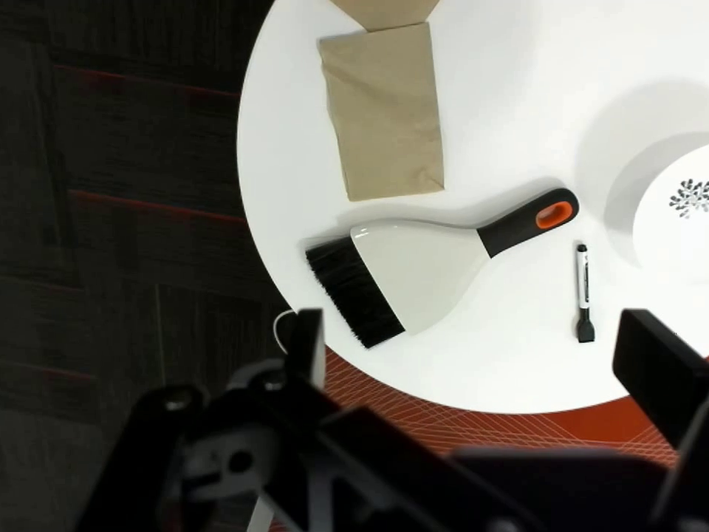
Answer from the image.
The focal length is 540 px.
What's the camera's distance to the surface at (317, 361)?
Answer:
132 millimetres
Say the depth of the surface at (588, 250).
Answer:
579 millimetres
Is the surface at (229, 272) more than 1000 millimetres from where the picture was taken? (yes/no)
Answer:
yes
how much deeper in the frame is the surface at (209, 235) than the surface at (447, 228)
Answer:
874 millimetres
Which is nearer to us in this shot, the surface at (597, 305) or the surface at (472, 56)?
Answer:
the surface at (472, 56)
